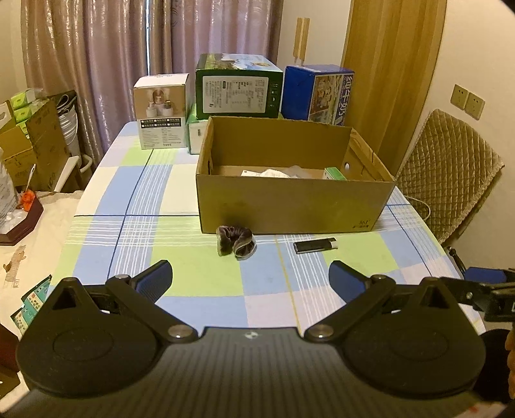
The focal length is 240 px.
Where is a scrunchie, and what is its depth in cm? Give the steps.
Pixel: (236, 241)
Edges: (236, 225), (236, 258)
Span in the image = 258 - 225 = 33 px
True span ~ 5.5 cm
Distance = focal length * true span / span in the image = 240 * 5.5 / 33 = 40.0 cm
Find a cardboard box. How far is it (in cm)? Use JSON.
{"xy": [290, 206], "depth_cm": 38.1}
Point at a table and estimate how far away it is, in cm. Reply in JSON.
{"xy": [106, 199], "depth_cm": 45.7}
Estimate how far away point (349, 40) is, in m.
0.638
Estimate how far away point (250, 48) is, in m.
1.322
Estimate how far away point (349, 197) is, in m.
0.378
